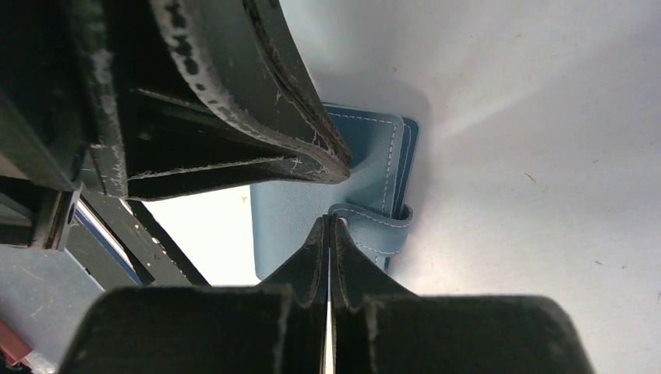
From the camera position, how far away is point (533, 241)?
0.148 meters

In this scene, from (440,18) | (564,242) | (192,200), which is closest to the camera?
(440,18)

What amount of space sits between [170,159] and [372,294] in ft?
0.207

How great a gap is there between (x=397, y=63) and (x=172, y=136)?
8.9 cm

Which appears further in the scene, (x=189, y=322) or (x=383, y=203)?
(x=383, y=203)

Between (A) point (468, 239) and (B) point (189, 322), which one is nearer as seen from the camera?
(B) point (189, 322)

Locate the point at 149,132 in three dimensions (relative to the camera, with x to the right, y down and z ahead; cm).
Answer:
(-4.7, -1.4, 8.6)

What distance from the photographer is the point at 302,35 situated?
14.2 centimetres

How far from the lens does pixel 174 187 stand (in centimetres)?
10.8

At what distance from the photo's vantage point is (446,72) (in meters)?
0.129

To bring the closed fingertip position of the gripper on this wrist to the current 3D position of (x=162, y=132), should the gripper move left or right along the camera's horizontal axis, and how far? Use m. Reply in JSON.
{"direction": "left", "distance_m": 0.044}

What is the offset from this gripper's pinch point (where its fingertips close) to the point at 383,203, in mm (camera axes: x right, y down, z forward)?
(24, -9, 1)

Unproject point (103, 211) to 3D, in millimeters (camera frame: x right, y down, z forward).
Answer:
(-180, 19, 260)

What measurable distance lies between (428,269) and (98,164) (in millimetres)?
152

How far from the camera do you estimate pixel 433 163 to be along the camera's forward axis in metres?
0.148

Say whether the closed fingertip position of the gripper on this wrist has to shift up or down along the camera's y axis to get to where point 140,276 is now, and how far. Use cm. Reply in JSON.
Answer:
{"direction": "down", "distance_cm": 6.0}

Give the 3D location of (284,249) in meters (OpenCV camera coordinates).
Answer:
(-0.027, 0.035, 0.187)

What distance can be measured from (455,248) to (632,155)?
0.254 ft

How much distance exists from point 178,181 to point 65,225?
0.032m

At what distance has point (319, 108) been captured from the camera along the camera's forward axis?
0.104 metres

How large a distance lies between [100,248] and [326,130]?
272 mm

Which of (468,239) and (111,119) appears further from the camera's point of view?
(468,239)

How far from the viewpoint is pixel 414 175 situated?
15.4 cm

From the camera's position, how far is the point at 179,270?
26.1 cm

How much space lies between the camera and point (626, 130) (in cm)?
11.7

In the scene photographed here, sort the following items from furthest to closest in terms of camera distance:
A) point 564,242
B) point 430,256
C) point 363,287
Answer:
point 430,256
point 564,242
point 363,287

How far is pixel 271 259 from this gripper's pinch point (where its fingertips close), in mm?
60
